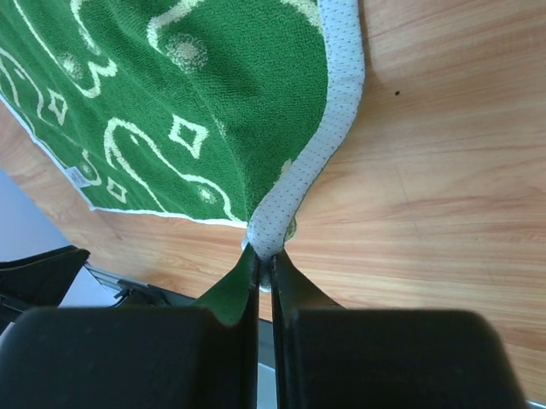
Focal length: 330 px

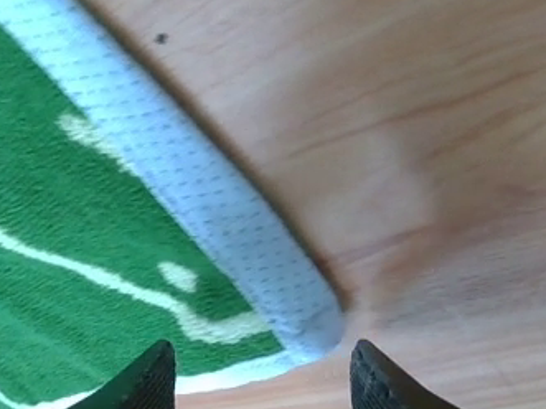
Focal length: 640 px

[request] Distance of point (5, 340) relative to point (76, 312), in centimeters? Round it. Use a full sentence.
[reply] As the crow flies, point (76, 312) to point (5, 340) is 5 cm.
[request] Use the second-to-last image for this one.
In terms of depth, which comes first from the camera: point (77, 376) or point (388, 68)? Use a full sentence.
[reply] Of point (77, 376) and point (388, 68), nearest the camera position is point (77, 376).
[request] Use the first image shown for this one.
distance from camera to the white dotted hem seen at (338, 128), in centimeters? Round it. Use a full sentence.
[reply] The white dotted hem seen at (338, 128) lies at roughly 15 cm from the camera.
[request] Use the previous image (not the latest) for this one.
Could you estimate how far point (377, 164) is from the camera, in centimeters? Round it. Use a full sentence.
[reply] From the look of it, point (377, 164) is 17 cm from the camera.
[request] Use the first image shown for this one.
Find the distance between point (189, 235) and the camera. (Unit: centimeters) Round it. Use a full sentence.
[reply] The range from the camera to point (189, 235) is 36 cm.
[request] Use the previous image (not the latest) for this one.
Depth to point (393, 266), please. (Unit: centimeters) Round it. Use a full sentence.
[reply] The z-distance from the camera to point (393, 266) is 21 cm.
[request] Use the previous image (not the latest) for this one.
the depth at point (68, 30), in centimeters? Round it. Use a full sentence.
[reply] Point (68, 30) sits 23 cm from the camera.
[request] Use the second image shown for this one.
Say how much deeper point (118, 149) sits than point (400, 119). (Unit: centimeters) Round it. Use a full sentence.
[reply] The difference in camera distance, point (118, 149) minus point (400, 119), is 2 cm.
